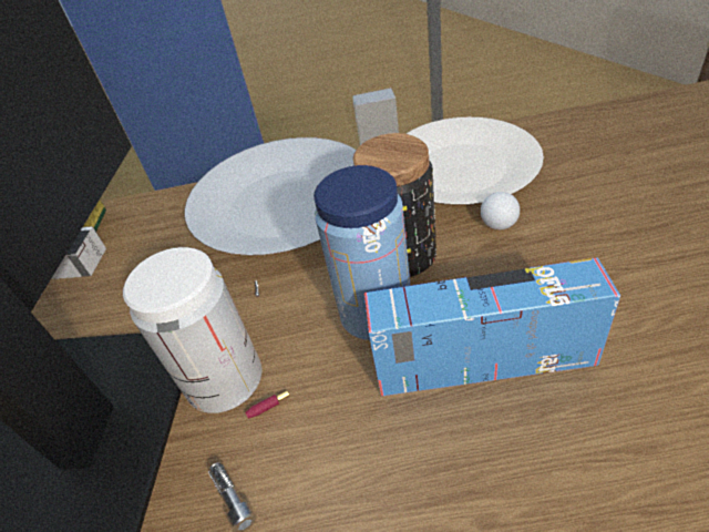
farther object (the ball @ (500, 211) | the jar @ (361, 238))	The ball
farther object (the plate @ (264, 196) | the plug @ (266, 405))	The plate
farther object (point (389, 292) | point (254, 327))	Point (254, 327)
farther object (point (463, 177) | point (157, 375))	Point (463, 177)
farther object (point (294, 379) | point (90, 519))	Point (294, 379)
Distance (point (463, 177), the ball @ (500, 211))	0.109 m
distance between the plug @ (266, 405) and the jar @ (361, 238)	0.164 m
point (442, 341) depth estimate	0.387 m
